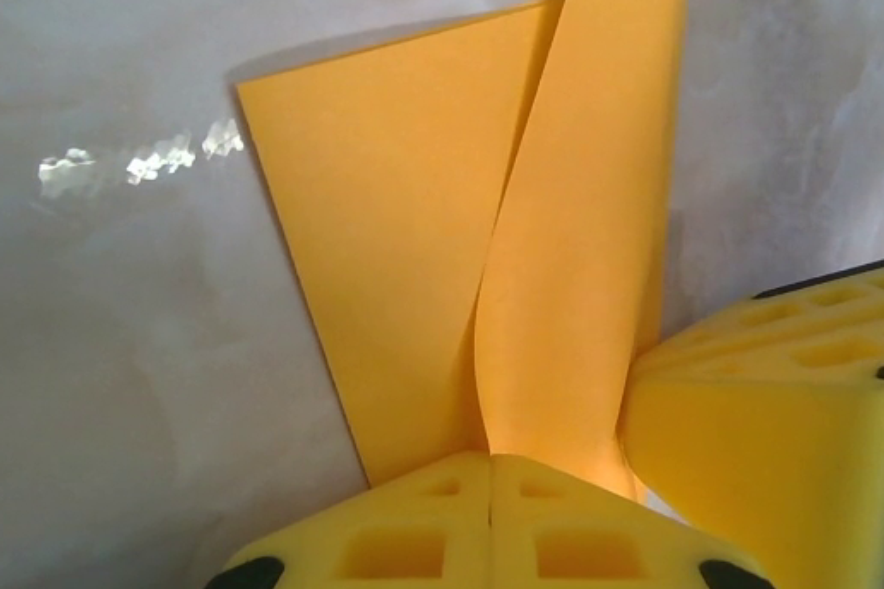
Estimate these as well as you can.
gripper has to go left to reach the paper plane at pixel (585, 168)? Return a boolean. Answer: false
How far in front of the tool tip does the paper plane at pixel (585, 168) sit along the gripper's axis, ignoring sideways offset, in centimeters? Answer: approximately 2.7cm
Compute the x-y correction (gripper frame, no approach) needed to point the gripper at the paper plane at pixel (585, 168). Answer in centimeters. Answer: 1.4cm right and 3.7cm up
